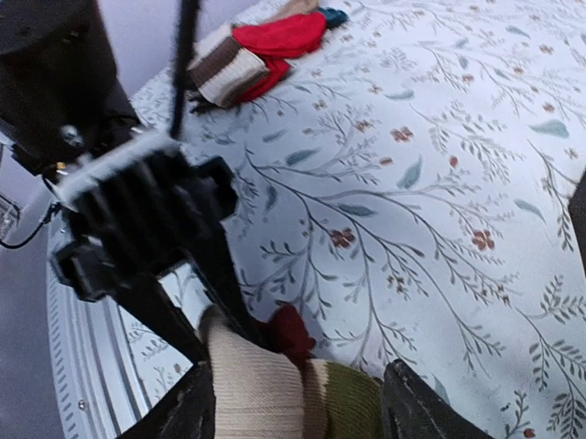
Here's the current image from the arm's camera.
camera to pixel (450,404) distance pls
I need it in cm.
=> 12 cm.
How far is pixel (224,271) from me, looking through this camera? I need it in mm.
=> That's 140 mm.
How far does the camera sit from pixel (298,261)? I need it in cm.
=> Maybe 20 cm.
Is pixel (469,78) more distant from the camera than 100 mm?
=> Yes
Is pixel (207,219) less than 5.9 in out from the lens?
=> Yes
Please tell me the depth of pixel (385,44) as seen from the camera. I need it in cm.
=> The camera is 30 cm from pixel (385,44).
